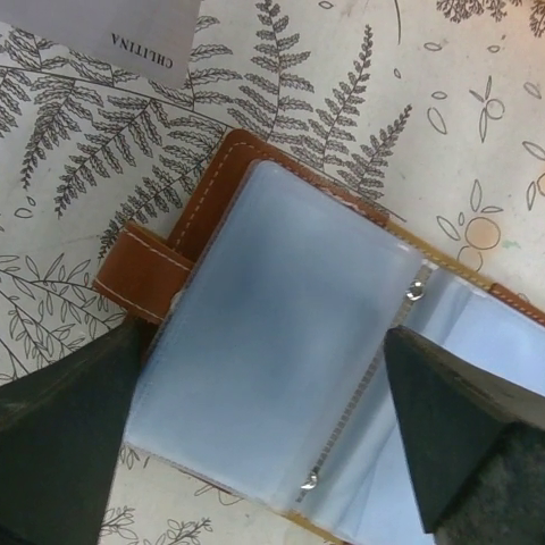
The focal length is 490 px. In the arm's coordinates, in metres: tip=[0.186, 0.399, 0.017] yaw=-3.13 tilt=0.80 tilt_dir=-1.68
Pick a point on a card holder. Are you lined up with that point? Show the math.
Card holder: pixel (278, 277)
Spot straight below the gripper: (262, 338)
Gap right in the image: about 0.004 m
Gap up in the image: about 0.019 m
Image right, in the arm's axes = (cos(yaw), sin(yaw)) = (cos(-3.13), sin(-3.13)) = (-1.000, -0.012)
Image up, in the arm's axes = (-sin(yaw), cos(yaw)) = (0.012, -1.000)
Move = gap right * image right + gap up * image up = 0.004 * (-1.000, -0.012) + 0.019 * (0.012, -1.000) = (-0.004, -0.019) m
Goal = tip + move = (0.186, 0.399) + (-0.004, -0.019) = (0.182, 0.380) m
Distance to move = sqrt((-0.004)^2 + (-0.019)^2) = 0.019 m
Lined up (within 0.02 m)? 0.019 < 0.02, so yes
